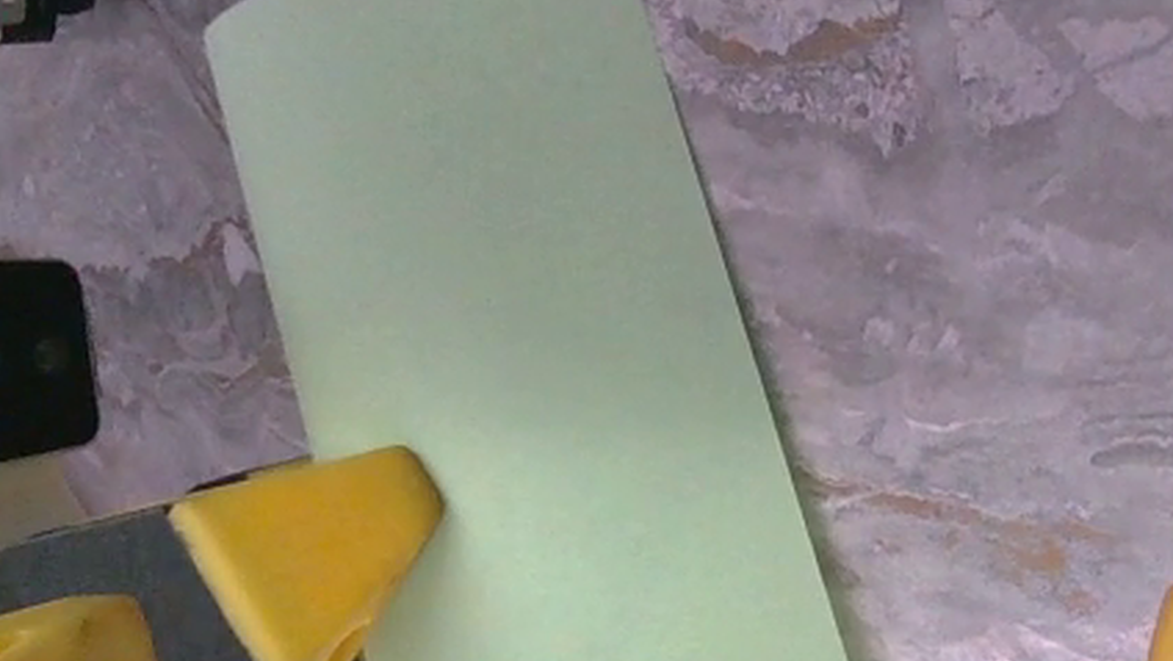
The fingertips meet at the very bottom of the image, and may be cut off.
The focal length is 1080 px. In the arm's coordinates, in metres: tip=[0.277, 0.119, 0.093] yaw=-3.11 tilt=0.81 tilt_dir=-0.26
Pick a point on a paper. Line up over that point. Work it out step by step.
Paper: at (532, 402)
Going straight down, the gripper lands at: (1058, 392)
Offset right in the image ≈ -0.096 m
Offset up in the image ≈ -0.023 m
Image right, in the arm's axes = (cos(yaw), sin(yaw)) = (cos(-3.11), sin(-3.11)) = (-1.000, -0.032)
Image up, in the arm's axes = (-sin(yaw), cos(yaw)) = (0.032, -1.000)
Move = offset right * image right + offset up * image up = -0.096 * (-1.000, -0.032) + (-0.023) * (0.032, -1.000) = (0.095, 0.026) m
Target = tip + move = (0.277, 0.119) + (0.095, 0.026) = (0.372, 0.145) m
Distance to move = sqrt(0.095^2 + 0.026^2) = 0.098 m
Already lined up (within 0.02 m)? 0.098 >= 0.02, so no
